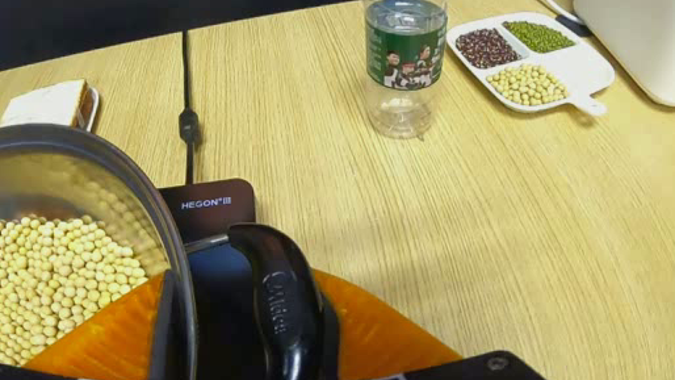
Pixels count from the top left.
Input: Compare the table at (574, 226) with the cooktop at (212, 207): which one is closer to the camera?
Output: the cooktop
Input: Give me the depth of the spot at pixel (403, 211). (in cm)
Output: approx. 30.2 cm
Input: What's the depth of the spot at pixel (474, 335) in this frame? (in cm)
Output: approx. 24.1 cm
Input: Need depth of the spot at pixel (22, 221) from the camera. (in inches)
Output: approx. 8.2 in
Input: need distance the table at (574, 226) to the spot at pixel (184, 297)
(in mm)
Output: approx. 274 mm
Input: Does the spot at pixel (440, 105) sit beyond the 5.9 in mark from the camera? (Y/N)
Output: Y
